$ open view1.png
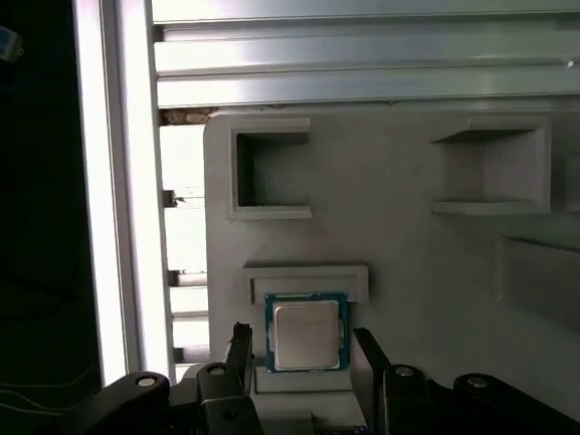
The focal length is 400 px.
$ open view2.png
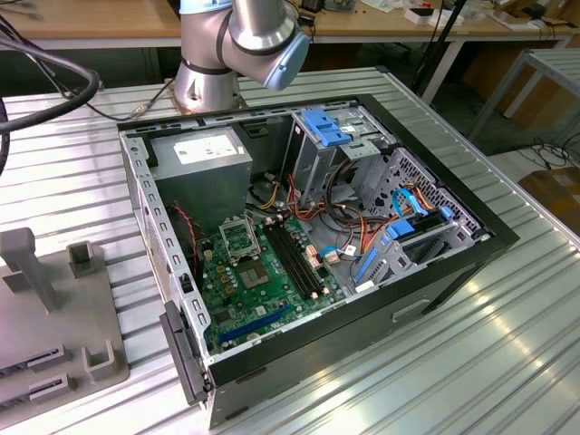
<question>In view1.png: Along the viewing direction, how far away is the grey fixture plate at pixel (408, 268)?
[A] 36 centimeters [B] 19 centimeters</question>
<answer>B</answer>
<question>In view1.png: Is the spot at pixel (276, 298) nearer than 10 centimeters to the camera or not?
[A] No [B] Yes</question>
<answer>A</answer>
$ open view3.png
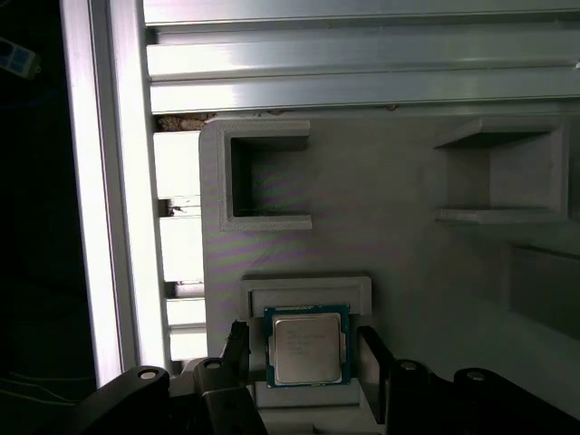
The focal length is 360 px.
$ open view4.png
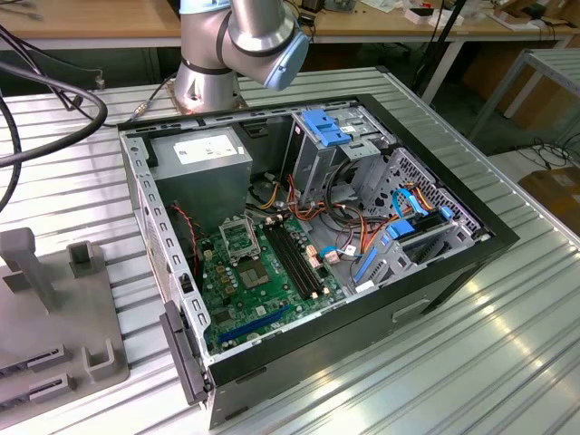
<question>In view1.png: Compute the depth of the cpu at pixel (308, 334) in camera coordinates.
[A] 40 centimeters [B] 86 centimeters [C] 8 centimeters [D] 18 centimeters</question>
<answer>D</answer>
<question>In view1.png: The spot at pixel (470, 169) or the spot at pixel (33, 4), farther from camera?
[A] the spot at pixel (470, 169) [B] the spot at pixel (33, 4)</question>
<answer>B</answer>
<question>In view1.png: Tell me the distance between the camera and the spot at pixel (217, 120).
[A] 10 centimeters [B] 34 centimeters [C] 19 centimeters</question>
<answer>C</answer>
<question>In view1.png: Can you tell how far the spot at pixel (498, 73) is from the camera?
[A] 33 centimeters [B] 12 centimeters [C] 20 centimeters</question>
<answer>C</answer>
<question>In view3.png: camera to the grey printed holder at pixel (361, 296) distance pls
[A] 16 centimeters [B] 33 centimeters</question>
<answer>A</answer>
